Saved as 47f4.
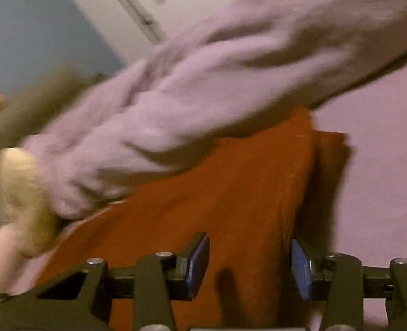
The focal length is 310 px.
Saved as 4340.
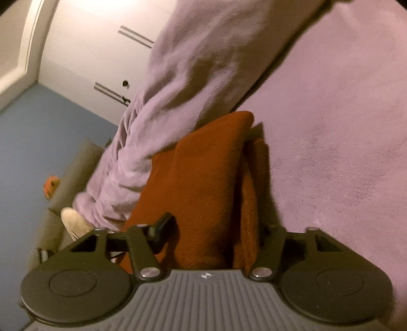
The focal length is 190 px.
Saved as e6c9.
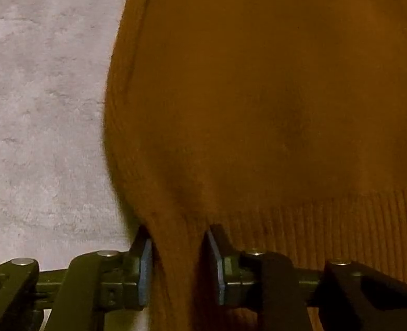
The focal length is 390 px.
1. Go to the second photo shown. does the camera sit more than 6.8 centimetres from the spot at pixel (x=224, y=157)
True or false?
true
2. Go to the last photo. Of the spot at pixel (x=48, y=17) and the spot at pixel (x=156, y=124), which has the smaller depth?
Between the spot at pixel (x=48, y=17) and the spot at pixel (x=156, y=124), the one more in the foreground is the spot at pixel (x=156, y=124).
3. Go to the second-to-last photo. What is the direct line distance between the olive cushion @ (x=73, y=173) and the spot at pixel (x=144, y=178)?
The distance of the olive cushion @ (x=73, y=173) from the spot at pixel (x=144, y=178) is about 156 centimetres.
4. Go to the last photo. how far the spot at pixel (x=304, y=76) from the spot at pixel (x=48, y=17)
Measured point to point, the spot at pixel (x=304, y=76) and the spot at pixel (x=48, y=17) are 15 centimetres apart.
